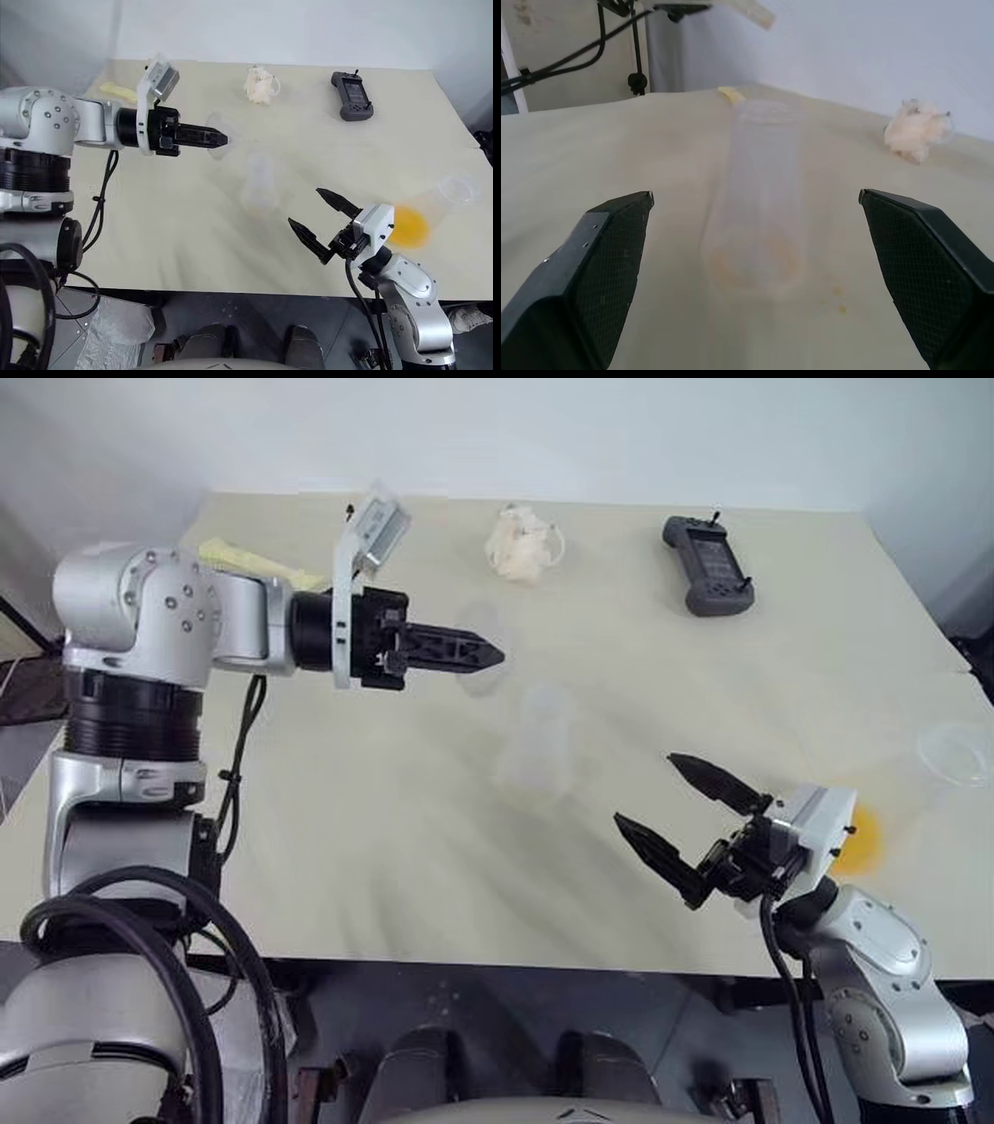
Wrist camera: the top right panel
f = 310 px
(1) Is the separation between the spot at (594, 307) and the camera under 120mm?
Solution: Yep
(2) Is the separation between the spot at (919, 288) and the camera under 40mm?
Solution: Nope
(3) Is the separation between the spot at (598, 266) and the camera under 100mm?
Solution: Yep
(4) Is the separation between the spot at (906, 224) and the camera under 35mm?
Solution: Nope
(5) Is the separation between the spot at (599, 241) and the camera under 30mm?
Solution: Nope
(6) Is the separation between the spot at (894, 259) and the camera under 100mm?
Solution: Yep
